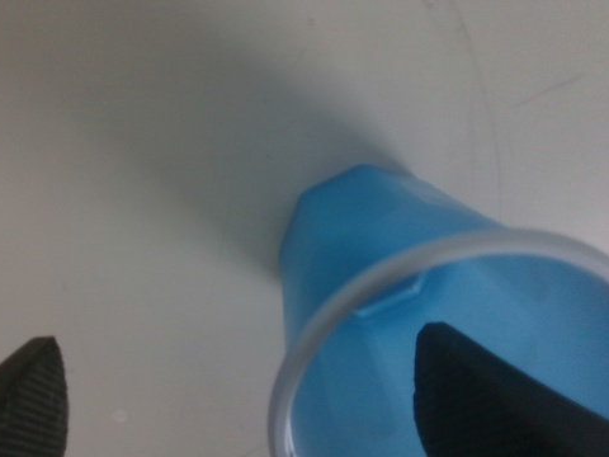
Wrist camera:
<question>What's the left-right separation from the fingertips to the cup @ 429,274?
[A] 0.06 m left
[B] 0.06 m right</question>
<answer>[B] 0.06 m right</answer>
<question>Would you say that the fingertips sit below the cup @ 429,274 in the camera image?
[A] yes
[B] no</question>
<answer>[A] yes</answer>
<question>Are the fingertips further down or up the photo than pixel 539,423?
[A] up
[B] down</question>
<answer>[A] up</answer>
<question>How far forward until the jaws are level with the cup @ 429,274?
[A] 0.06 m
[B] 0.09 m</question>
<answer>[A] 0.06 m</answer>
